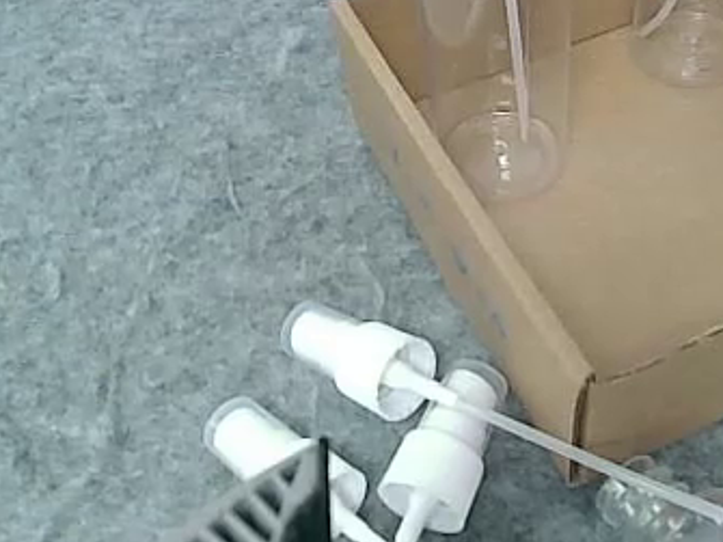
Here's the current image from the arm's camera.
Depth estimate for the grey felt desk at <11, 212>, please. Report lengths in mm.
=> About 333 millimeters.
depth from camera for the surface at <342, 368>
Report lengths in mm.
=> About 262 millimeters.
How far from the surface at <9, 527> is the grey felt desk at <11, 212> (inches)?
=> About 4.4 inches.
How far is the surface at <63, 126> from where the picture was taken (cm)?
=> About 35.4 centimeters.
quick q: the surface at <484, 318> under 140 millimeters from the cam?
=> Nope.
